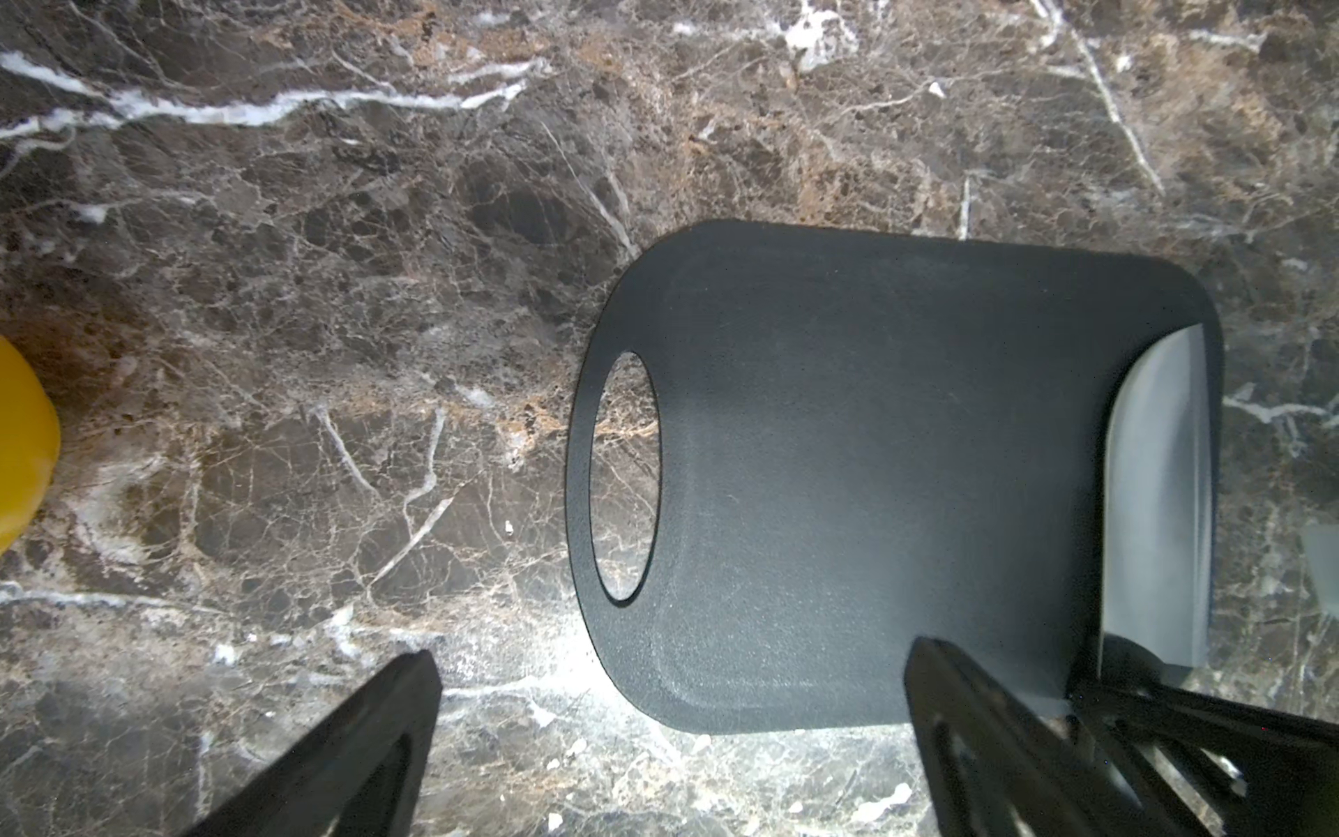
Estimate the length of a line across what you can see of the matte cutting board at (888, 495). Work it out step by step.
True span ≈ 21.2 cm
Edges: (869, 723), (910, 237)
Span in pixels = sqrt((910 - 869)^2 + (723 - 237)^2) = 488 px
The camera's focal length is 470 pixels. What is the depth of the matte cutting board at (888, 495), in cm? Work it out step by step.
Depth = focal length * true span / span in pixels = 470 * 21.2 / 488 = 20.4 cm
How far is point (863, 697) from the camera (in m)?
0.218
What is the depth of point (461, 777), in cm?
19.7
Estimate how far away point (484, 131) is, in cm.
19.3
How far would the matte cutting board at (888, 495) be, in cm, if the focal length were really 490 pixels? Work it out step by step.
Depth = focal length * true span / span in pixels = 490 * 21.2 / 488 = 21.3 cm
